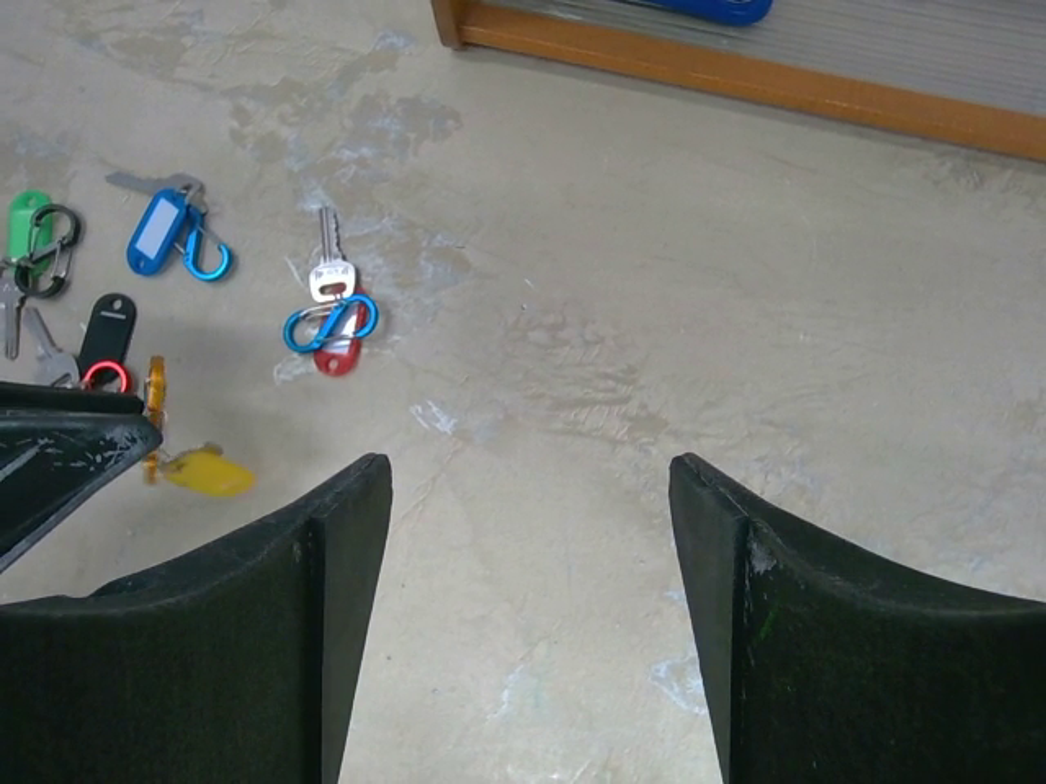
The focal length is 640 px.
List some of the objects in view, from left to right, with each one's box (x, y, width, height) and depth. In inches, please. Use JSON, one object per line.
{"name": "silver key", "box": [0, 270, 25, 91], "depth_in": 13.2}
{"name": "green key tag", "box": [7, 189, 45, 89], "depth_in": 13.3}
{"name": "black carabiner", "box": [15, 204, 67, 95], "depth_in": 13.3}
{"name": "black key fob", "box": [78, 294, 59, 90], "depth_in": 13.1}
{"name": "silver key", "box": [106, 172, 98, 24], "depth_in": 13.5}
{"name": "blue key tag", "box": [126, 189, 64, 87], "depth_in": 13.0}
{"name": "yellow key tag", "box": [159, 444, 96, 54], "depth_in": 12.1}
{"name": "blue carabiner", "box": [183, 206, 51, 77], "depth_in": 13.2}
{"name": "blue carabiner", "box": [283, 294, 96, 60], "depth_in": 12.8}
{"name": "silver key", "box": [309, 207, 47, 97], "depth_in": 13.1}
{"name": "brown wooden frame", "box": [431, 0, 615, 162], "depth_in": 12.8}

